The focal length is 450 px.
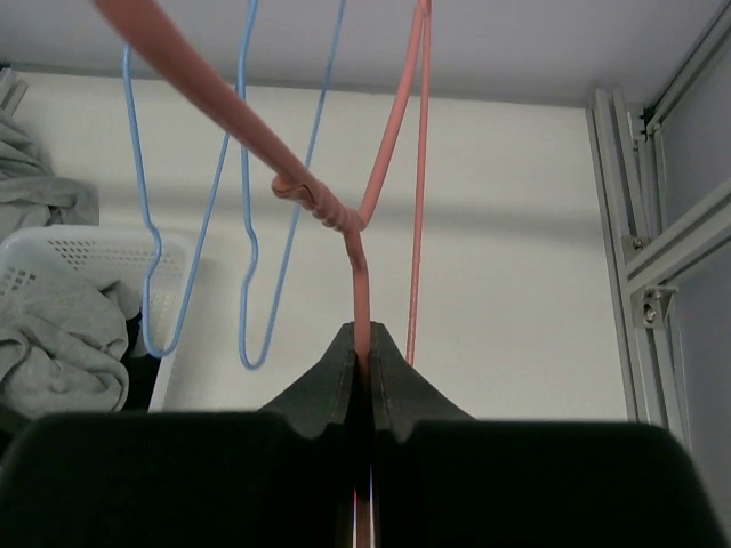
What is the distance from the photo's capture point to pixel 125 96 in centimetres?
77.6

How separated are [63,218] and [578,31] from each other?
0.79 m

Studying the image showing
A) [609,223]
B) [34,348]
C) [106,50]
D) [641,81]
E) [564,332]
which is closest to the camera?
[34,348]

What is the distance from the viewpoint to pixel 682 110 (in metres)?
0.65

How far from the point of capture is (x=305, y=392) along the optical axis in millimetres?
87

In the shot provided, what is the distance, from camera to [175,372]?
580 mm

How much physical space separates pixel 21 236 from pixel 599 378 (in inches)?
29.12

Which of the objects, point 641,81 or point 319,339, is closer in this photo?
point 319,339

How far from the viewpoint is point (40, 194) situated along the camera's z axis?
64.1 centimetres

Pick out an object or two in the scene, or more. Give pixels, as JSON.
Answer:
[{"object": "hanger", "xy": [331, 217]}]

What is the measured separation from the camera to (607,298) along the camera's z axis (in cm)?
57.5

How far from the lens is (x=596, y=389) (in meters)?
0.53

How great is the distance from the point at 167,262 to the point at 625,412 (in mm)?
594

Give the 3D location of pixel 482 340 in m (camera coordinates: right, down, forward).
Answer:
(0.147, 0.078, 0.567)

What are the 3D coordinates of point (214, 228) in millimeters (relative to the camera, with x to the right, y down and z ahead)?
(-227, -76, 661)

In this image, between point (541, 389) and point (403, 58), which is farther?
point (403, 58)

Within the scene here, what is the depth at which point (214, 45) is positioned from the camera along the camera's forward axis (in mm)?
717

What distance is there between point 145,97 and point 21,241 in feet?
1.15
